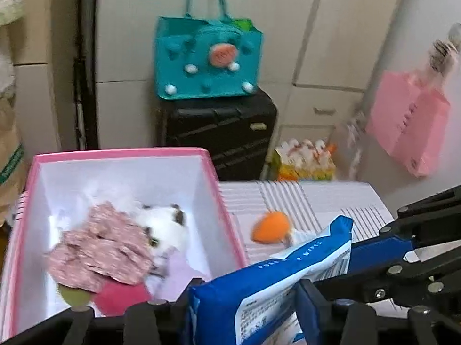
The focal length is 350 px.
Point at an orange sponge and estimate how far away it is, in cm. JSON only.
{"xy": [273, 225], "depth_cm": 46.2}
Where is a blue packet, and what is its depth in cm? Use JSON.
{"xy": [245, 325], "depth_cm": 12.8}
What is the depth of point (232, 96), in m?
1.018
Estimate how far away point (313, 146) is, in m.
1.450
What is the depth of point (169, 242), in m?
0.362
